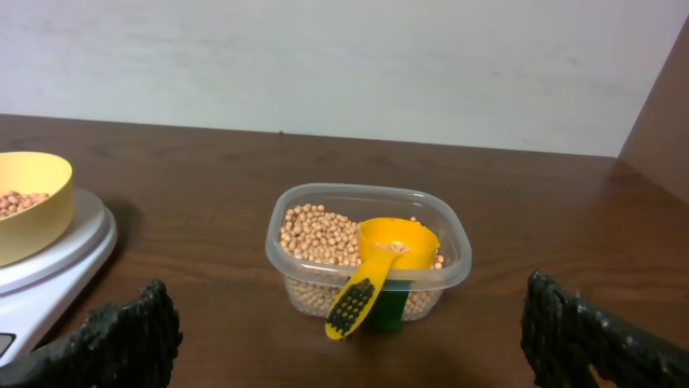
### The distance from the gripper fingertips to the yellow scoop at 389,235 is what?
220 millimetres

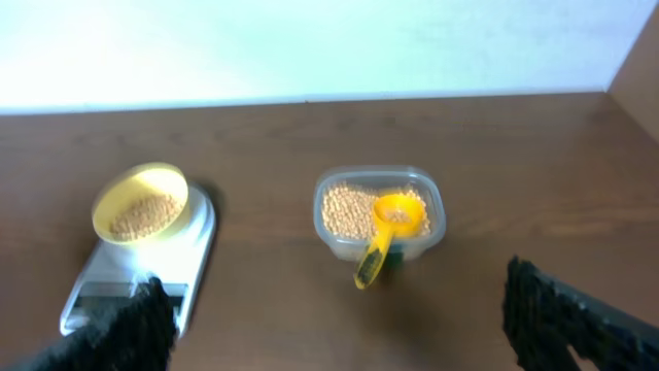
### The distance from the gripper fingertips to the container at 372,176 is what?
367 millimetres

